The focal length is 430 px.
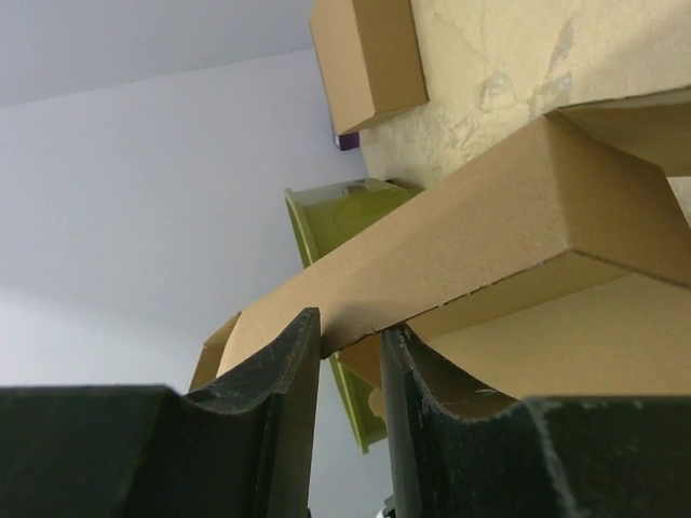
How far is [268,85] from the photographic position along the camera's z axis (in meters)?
0.837

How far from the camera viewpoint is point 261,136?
82.8 cm

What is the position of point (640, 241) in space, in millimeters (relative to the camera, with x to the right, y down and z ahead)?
(70, -6, 102)

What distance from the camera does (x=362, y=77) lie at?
0.457 metres

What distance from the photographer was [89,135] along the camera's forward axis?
0.779 metres

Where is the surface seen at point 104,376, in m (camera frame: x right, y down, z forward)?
(-0.450, 0.199, 0.757)

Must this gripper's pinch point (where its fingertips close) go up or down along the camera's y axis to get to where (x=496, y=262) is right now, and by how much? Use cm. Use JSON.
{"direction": "up", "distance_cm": 1.9}

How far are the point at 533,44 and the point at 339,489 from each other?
788 mm

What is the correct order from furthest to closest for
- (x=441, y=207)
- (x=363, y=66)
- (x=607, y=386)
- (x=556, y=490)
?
(x=363, y=66), (x=607, y=386), (x=441, y=207), (x=556, y=490)

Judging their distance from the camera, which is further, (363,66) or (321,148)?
(321,148)

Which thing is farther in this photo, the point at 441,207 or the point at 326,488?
the point at 326,488

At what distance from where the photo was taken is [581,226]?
3.61 inches

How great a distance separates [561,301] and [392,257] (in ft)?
0.409

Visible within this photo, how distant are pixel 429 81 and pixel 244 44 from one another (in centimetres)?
49.0

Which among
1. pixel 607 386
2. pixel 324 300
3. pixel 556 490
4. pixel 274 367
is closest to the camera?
pixel 556 490

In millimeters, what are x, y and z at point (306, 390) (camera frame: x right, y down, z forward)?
(-11, 30, 101)

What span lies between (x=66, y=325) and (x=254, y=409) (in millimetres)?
859

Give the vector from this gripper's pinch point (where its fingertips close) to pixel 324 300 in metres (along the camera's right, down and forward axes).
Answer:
(-0.010, -0.005, 0.010)

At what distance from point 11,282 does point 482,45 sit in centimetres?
84.3

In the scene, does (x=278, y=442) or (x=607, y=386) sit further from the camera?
(x=607, y=386)

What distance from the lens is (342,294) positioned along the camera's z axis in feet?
0.492

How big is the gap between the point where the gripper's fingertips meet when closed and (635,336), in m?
0.137

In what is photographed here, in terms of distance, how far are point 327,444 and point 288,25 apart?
30.73 inches

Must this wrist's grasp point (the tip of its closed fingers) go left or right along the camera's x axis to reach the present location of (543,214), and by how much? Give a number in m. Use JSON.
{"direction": "right", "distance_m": 0.043}

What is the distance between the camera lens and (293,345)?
0.104 metres

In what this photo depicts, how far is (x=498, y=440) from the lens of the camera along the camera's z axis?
1.55 inches

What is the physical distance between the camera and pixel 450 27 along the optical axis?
1.223 feet
